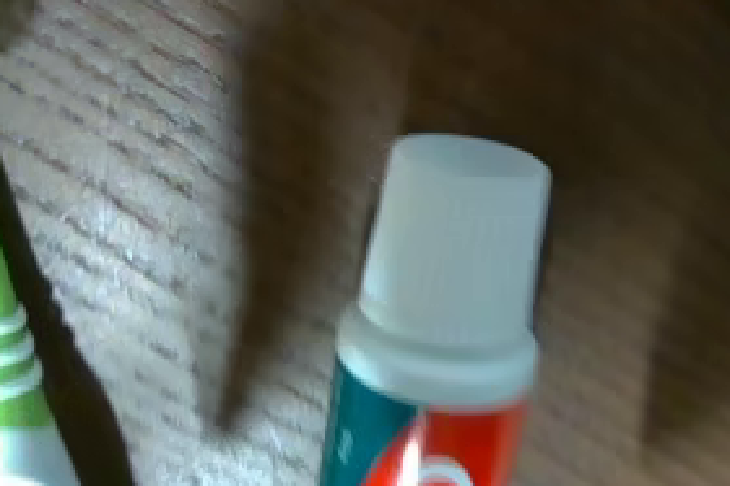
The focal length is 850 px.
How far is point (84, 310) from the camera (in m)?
0.105
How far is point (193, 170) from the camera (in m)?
0.098
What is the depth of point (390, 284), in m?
0.089
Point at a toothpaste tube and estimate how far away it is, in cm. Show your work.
Pixel: (437, 352)
Edge pixels: (325, 451), (504, 479)
Apparent size = sqrt((504 - 325)**2 + (479 - 451)**2) = 181 px
Real size ~ 2.0 cm
Distance from the camera = focal length * real size / apparent size = 850 * 2.0 / 181 = 9.4 cm
